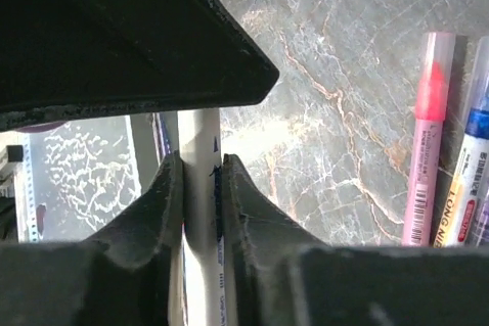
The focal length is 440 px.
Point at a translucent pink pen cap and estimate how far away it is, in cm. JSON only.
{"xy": [431, 106], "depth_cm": 19.3}
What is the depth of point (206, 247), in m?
0.123
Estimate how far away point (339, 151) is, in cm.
24.2
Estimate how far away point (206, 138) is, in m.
0.135
